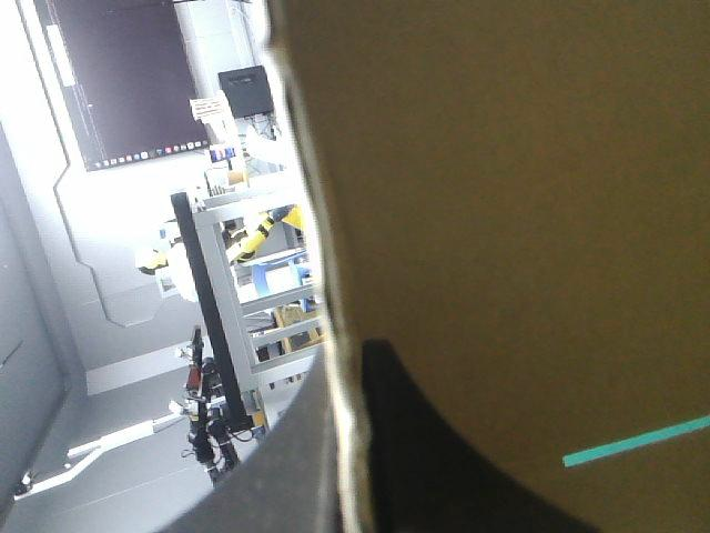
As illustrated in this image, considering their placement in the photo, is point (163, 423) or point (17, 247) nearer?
point (163, 423)

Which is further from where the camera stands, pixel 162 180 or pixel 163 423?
pixel 162 180

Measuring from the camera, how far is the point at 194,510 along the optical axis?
63mm

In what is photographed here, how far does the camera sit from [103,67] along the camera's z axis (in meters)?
4.777

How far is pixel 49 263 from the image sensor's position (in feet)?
15.987

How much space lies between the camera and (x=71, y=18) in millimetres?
4659

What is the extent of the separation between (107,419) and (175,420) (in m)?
3.131

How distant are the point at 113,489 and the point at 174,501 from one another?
53.0cm

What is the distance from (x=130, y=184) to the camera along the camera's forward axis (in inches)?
195.89

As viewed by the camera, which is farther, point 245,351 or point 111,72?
point 111,72

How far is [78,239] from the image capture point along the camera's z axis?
16.072 ft

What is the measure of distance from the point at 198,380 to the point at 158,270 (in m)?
1.376

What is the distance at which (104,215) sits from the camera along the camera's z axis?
4.943m

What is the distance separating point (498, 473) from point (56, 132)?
543.0cm

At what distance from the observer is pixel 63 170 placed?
4804 mm

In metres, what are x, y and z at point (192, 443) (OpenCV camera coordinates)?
(-0.528, 0.683, 1.844)

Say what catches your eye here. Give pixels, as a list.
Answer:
- board [510, 200]

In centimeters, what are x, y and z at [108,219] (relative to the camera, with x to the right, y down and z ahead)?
(-217.6, -17.7, 495.6)
